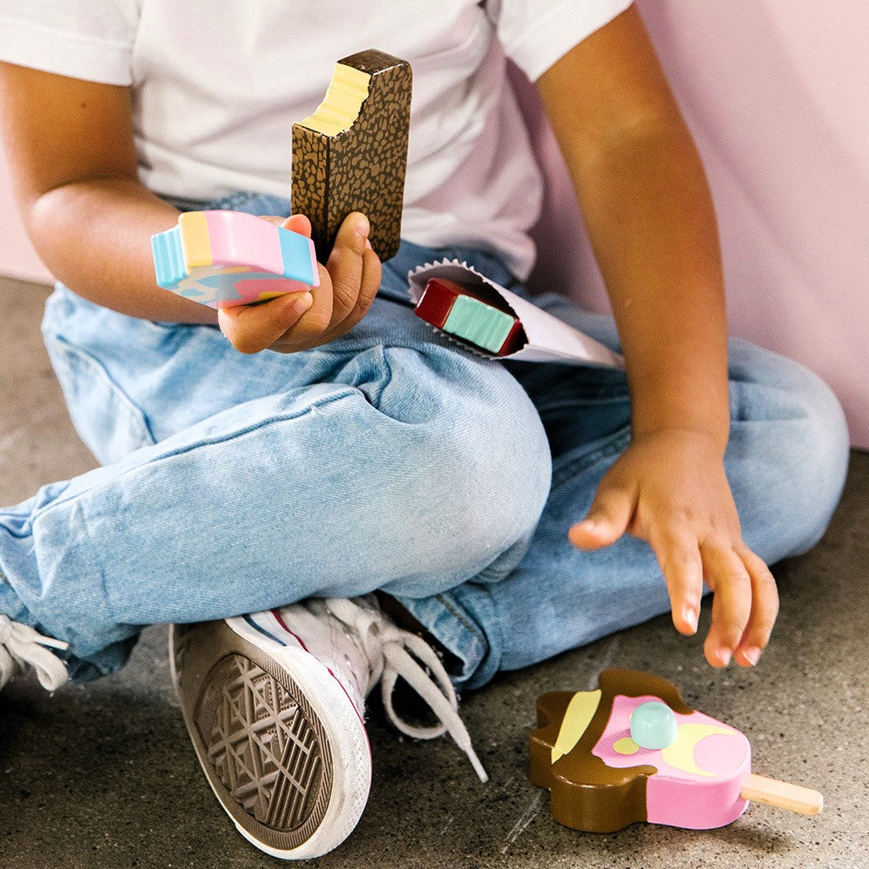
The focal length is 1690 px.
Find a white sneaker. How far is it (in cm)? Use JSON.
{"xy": [300, 715], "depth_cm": 75.6}
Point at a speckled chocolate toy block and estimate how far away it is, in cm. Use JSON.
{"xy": [356, 151], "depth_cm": 74.7}
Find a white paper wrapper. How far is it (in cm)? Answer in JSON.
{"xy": [529, 315], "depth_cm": 83.9}
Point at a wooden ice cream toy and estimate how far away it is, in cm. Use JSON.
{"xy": [647, 759], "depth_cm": 76.9}
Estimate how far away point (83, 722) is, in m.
0.848
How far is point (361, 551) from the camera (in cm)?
80.8
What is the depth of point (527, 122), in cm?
107.3
